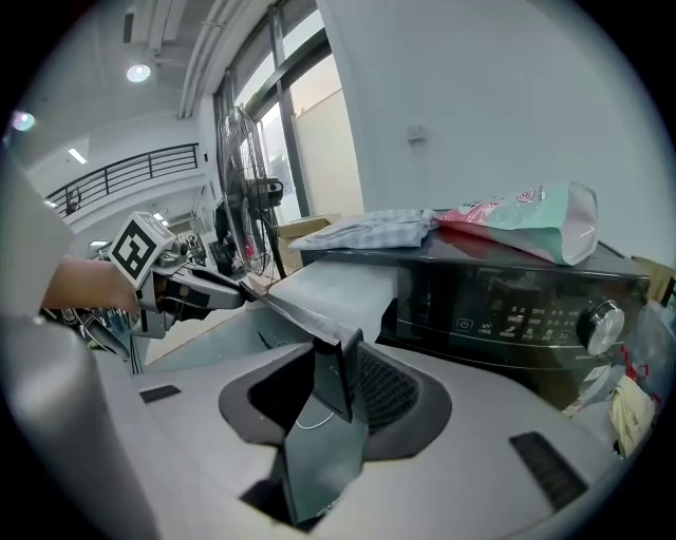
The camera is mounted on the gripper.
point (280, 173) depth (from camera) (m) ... 1.82
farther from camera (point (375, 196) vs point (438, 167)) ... point (375, 196)
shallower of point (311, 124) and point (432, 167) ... point (432, 167)
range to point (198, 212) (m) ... 3.44
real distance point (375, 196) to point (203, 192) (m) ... 4.82
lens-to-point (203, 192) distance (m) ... 3.32
